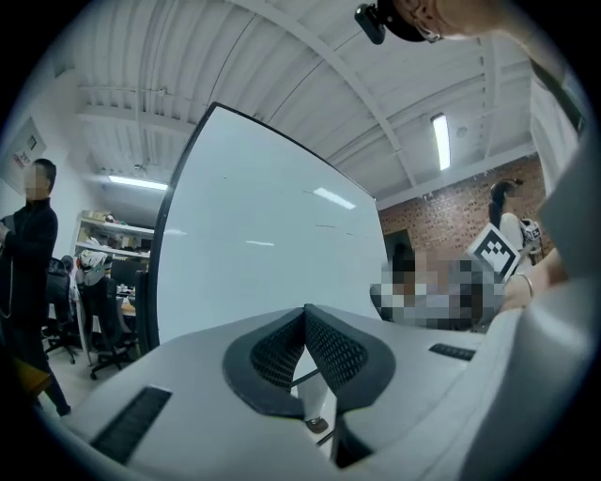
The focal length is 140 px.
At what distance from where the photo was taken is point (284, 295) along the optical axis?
350 mm

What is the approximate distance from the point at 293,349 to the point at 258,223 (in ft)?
1.02

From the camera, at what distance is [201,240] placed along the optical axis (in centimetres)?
25.8

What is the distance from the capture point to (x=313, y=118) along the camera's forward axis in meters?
1.33

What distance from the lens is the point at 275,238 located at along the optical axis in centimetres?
37.5

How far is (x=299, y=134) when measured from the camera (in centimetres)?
153.5

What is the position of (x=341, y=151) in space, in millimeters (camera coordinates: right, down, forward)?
(567, -1260, 1788)

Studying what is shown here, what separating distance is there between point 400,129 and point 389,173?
0.91m

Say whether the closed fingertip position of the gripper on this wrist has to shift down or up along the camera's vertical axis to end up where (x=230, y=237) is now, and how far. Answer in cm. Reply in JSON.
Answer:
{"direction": "up", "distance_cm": 6.0}

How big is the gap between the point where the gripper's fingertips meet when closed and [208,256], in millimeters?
250

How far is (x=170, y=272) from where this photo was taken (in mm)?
207

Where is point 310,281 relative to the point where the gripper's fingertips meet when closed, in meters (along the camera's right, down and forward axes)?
(0.019, 0.072, 0.307)

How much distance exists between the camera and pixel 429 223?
6.780 feet

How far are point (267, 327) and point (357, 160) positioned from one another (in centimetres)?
239.9

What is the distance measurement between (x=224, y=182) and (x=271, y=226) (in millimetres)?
167

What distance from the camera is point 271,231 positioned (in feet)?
1.22

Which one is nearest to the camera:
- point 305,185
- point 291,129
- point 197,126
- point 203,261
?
point 203,261

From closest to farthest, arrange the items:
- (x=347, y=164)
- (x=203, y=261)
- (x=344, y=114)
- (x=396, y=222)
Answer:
(x=203, y=261)
(x=344, y=114)
(x=347, y=164)
(x=396, y=222)

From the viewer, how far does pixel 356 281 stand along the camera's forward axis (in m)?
0.58

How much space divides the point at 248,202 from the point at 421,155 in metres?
2.58

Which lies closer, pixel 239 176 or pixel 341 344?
pixel 341 344

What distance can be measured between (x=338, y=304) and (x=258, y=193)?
452 millimetres

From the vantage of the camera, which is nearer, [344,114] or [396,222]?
[344,114]

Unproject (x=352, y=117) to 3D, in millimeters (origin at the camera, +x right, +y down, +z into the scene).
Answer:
(591, -1416, 1285)

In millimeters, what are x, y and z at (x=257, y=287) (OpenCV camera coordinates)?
(-102, 109, 313)

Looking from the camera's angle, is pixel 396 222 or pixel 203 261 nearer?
pixel 203 261

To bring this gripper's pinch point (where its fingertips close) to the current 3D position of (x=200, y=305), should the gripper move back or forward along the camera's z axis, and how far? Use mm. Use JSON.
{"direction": "forward", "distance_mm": 118}
